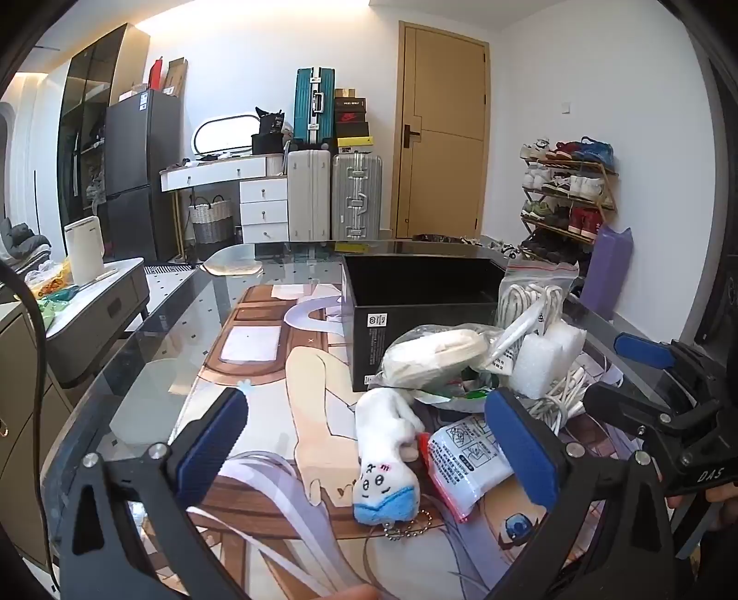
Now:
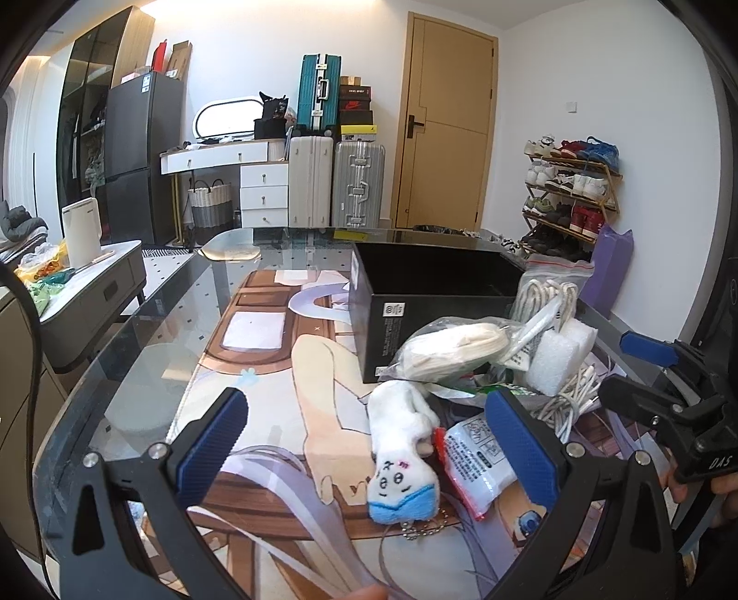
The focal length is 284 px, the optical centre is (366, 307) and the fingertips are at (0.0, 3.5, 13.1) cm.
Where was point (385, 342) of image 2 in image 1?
[371, 352]
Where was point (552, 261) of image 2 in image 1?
[534, 265]
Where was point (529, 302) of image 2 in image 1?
[511, 307]
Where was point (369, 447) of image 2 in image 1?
[356, 452]
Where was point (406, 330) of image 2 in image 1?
[389, 339]
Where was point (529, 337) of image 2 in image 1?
[511, 341]
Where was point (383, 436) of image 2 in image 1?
[368, 441]
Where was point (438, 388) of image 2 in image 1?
[422, 394]
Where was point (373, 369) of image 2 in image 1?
[362, 378]
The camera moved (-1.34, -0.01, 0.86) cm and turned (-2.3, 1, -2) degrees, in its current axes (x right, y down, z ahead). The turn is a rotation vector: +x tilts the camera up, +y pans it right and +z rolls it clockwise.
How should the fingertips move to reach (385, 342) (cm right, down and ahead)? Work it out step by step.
Match in image 1: (371, 352)
Lens distortion: small
With the camera's turn undone = (371, 352) rotated by (2.3, -1, 2) degrees = (365, 340)
Shift in x = 365 - 385 = -20 px
Pixels from centre = 365 - 366 = -1 px
Depth = (focal length · move right - pixels from centre · move ahead) / shift = (284 · (-1.34) - (-1) · 0.86) / (-20) = (-380.56 - (-0.86)) / (-20) = -379.7 / (-20) = 19.0 cm
Right of the camera = (x - centre x) · depth / focal length = (385 - 366) · 19.0 / 284 = 1.3 cm
Down from the camera = (y - centre y) · depth / focal length = (342 - 307) · 19.0 / 284 = 2.3 cm
From the fingertips = (right, down, depth) - fingertips = (1.3, 2.3, 19.0) - (0.0, 3.5, 13.1) = (1.3, -1.2, 5.9) cm
Would closing now pinch that exact spot? no
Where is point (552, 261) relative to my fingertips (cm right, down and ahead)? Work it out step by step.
Match in image 1: (534, 265)
Lens distortion: too large to triangulate
Depth by eye ≈ 15.7 cm
Right of the camera ≈ 12.3 cm
Down from the camera ≈ -3.0 cm
From the fingertips = (right, down, depth) - fingertips = (12.3, -3.0, 15.7) - (0.0, 3.5, 13.1) = (12.3, -6.5, 2.6) cm
Would closing now pinch that exact spot? no
